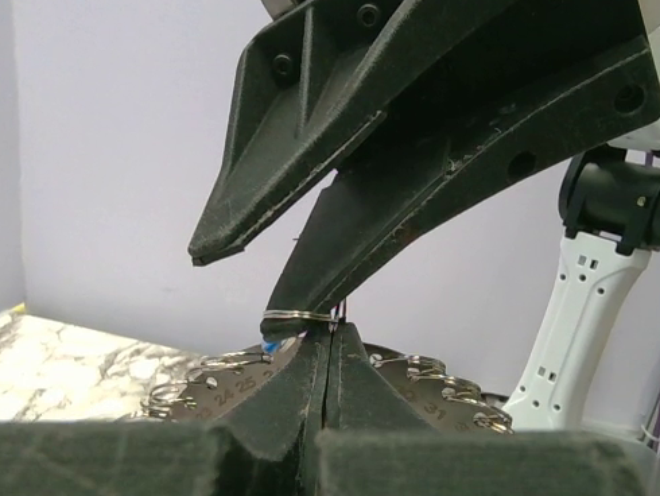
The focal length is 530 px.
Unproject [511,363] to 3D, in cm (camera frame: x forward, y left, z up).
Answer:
(79.0, -27.9, -17.7)

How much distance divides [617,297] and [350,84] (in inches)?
15.82

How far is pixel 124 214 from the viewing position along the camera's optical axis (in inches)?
33.45

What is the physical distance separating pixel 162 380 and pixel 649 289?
696mm

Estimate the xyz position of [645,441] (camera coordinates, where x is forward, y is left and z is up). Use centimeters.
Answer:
(73.8, -46.7, -28.5)

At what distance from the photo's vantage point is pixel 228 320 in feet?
2.82

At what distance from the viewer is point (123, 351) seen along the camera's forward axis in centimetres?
80.5

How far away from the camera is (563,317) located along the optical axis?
45.0 centimetres

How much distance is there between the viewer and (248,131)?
5.66 inches

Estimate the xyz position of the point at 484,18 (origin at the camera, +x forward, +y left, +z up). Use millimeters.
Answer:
(121, -36, 53)

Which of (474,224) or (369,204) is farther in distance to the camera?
(474,224)

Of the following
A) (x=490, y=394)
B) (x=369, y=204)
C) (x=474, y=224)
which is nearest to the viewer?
(x=369, y=204)

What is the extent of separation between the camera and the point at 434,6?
11.8 centimetres

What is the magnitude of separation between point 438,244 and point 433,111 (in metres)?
0.63

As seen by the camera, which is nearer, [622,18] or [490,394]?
[622,18]

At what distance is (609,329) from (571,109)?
0.38m

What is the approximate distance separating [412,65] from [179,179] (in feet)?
2.43

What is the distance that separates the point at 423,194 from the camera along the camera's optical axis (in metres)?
0.13

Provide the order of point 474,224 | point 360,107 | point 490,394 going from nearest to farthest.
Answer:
1. point 360,107
2. point 474,224
3. point 490,394

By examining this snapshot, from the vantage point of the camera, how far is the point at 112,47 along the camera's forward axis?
2.576 ft

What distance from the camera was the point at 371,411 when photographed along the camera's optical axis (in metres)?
0.08

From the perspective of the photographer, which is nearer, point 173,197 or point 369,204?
point 369,204

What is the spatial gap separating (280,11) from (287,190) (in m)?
0.07
